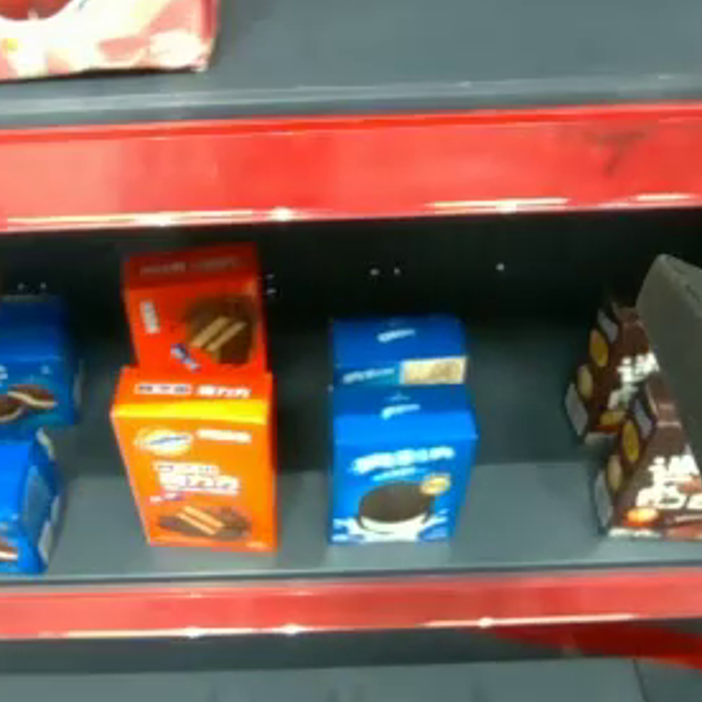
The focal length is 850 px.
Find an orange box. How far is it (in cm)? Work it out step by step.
Location: (197, 438)
Endpoints: (125, 460), (270, 460)
Apparent span = 270 - 125 = 145 px
Physical span ≈ 9.9 cm
Depth = focal length × physical span / apparent span = 850 × 9.9 / 145 = 58.0 cm
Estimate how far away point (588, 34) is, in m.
0.36
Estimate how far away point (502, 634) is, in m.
0.96
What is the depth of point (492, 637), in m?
0.96
